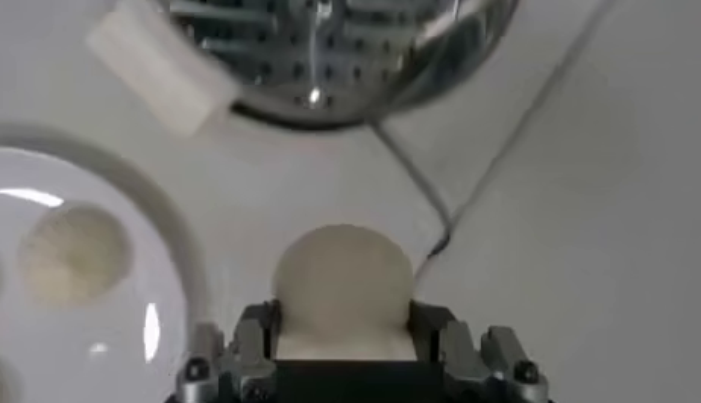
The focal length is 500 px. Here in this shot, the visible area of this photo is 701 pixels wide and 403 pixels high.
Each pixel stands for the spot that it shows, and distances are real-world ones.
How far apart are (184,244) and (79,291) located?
0.337ft

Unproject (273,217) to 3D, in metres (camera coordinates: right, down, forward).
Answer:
(-0.082, 0.017, 0.524)

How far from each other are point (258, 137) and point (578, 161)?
454 mm

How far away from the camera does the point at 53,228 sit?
1.409ft

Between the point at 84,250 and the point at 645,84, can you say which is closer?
the point at 84,250

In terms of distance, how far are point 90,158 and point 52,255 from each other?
0.094 m

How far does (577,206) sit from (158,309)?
1.725ft

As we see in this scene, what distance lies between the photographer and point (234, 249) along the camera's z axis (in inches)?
19.99

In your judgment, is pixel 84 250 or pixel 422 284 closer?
pixel 84 250

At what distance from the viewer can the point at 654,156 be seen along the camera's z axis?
27.94 inches

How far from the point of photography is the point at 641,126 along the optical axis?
2.368 ft

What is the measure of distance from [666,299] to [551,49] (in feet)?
1.188

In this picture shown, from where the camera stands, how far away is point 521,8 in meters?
0.654

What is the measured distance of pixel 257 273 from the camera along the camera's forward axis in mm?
520

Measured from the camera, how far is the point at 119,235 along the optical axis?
45.4 centimetres

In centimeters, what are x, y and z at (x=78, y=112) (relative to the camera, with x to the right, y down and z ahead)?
(-24.9, -8.1, 43.7)

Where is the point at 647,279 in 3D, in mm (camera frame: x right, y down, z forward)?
(375, 99, 650)

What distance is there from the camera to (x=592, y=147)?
2.346 feet

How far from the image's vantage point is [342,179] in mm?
556

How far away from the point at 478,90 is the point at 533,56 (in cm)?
10.1

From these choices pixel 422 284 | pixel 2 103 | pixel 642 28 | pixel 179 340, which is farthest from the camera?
pixel 642 28

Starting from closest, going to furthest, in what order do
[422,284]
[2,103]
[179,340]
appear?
[2,103]
[179,340]
[422,284]

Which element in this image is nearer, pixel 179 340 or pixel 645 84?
pixel 179 340
